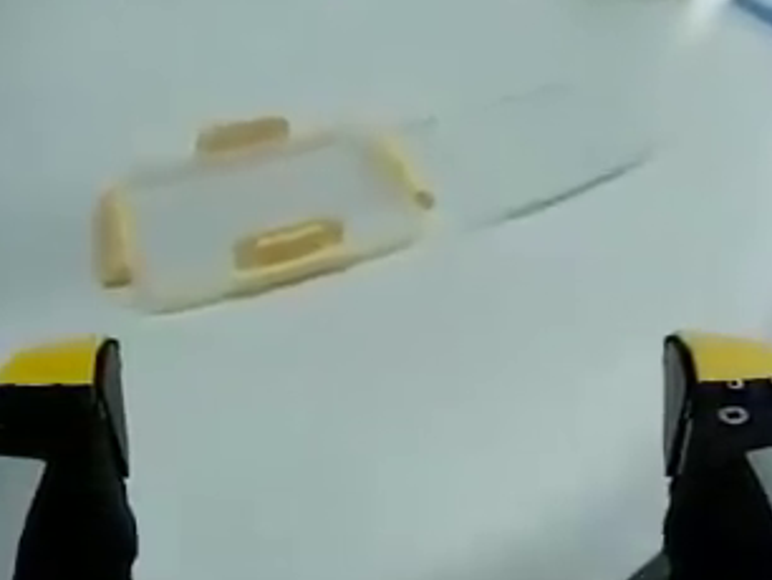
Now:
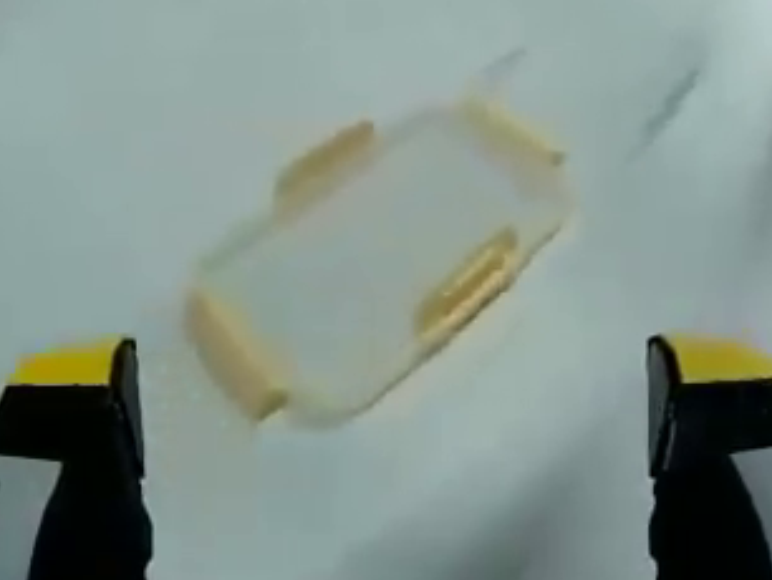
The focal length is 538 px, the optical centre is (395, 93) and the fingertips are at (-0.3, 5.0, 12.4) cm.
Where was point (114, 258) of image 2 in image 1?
[72, 160]
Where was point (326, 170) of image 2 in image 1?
[245, 147]
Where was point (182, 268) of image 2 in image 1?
[111, 178]
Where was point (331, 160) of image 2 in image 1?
[250, 140]
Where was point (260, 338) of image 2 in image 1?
[138, 241]
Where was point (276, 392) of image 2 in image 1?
[127, 275]
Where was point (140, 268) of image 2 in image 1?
[85, 172]
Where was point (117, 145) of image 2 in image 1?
[113, 90]
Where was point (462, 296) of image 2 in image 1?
[282, 255]
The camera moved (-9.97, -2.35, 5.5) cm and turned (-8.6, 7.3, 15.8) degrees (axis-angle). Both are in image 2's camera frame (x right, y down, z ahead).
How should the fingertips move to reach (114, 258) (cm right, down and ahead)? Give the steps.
Match in image 1: (72, 160)
Lens distortion: too large to triangulate
Depth by eye ≈ 24.7 cm
Right of the camera ≈ -14.8 cm
Down from the camera ≈ 8.7 cm
From the fingertips = (right, down, depth) - fingertips = (-14.8, 8.7, 24.7) - (-0.3, 5.0, 12.4) = (-14.5, 3.7, 12.3) cm
Is that point where the fingertips would close? no
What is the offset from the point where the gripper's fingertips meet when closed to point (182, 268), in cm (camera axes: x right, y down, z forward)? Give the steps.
Match in image 1: (111, 178)
Lens distortion: too large to triangulate
Depth by eye ≈ 24.4 cm
Right of the camera ≈ -10.6 cm
Down from the camera ≈ 8.8 cm
From the fingertips = (right, down, depth) - fingertips = (-10.6, 8.8, 24.4) - (-0.3, 5.0, 12.4) = (-10.3, 3.8, 12.0) cm
Is that point where the fingertips would close? no
